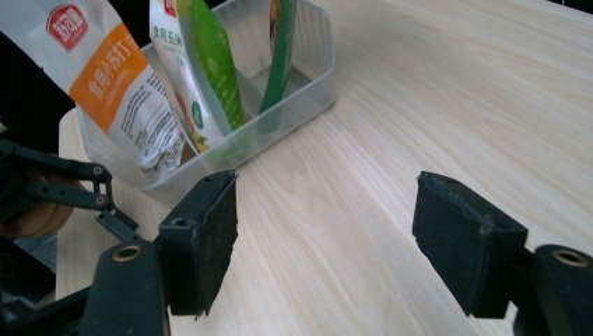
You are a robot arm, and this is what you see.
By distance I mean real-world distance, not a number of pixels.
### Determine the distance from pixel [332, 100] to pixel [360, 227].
14.4 centimeters

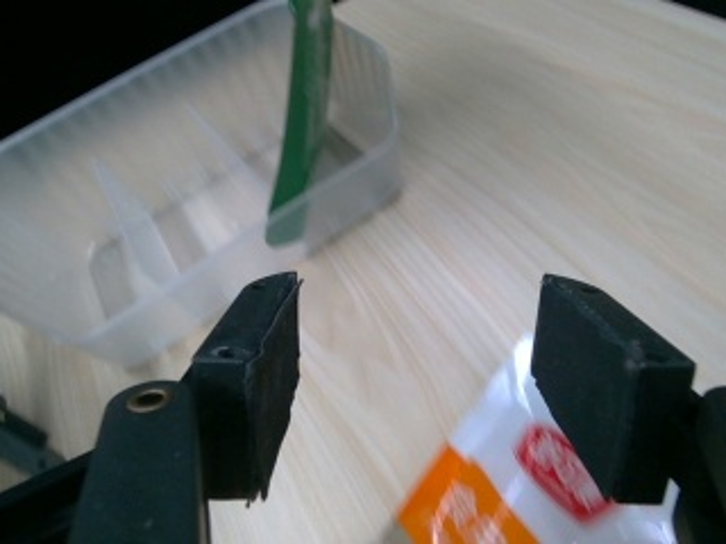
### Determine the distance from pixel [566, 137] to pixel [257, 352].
31.0 centimeters

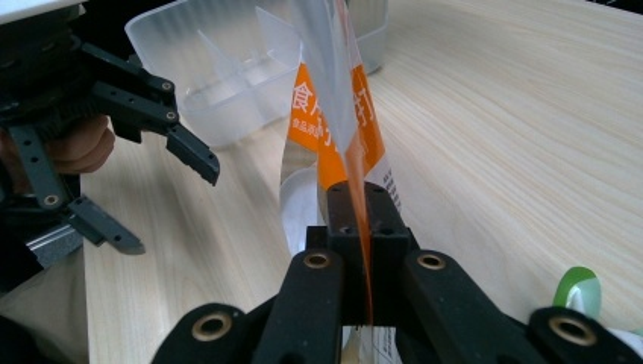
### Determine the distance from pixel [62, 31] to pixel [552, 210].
31.6 centimeters

